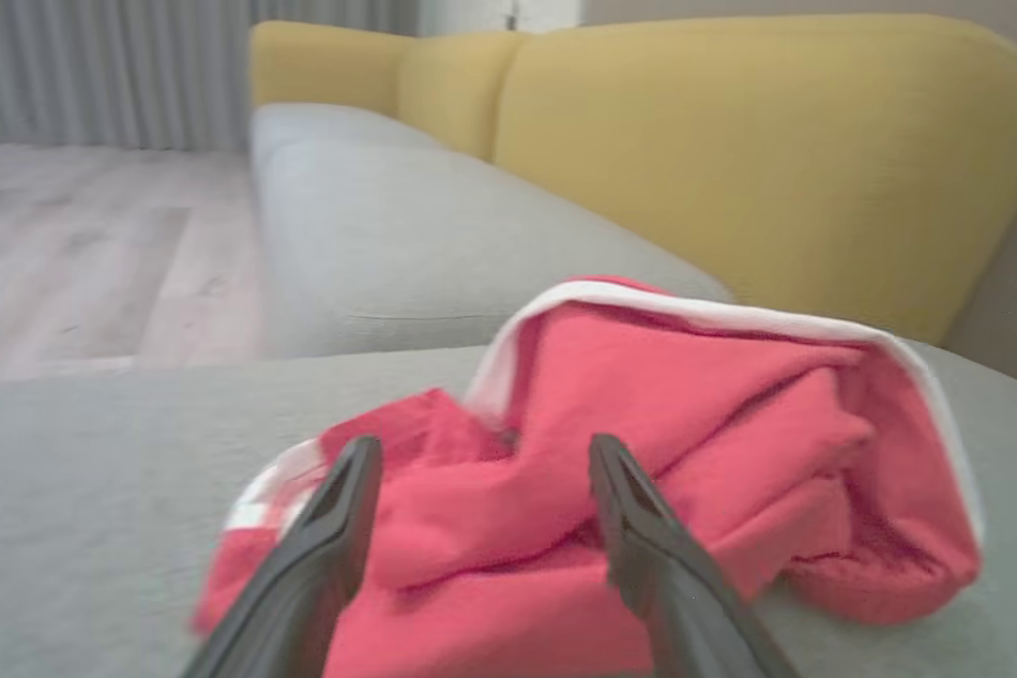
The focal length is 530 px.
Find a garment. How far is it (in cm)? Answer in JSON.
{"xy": [775, 408], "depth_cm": 15.2}
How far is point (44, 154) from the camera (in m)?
2.471
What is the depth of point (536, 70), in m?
1.223
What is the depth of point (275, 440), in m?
0.238
